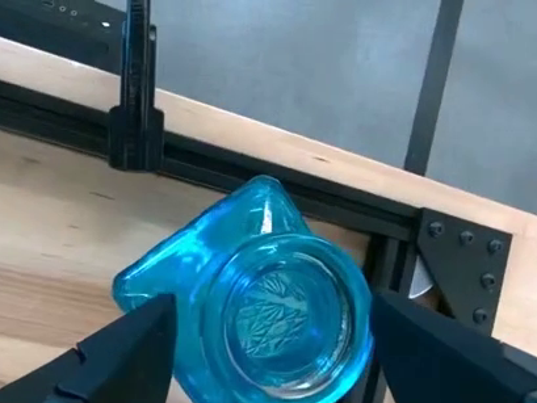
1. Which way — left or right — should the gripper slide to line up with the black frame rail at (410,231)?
right
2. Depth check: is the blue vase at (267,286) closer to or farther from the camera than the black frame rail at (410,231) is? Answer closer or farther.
closer
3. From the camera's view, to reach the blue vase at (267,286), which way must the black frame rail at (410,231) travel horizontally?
left
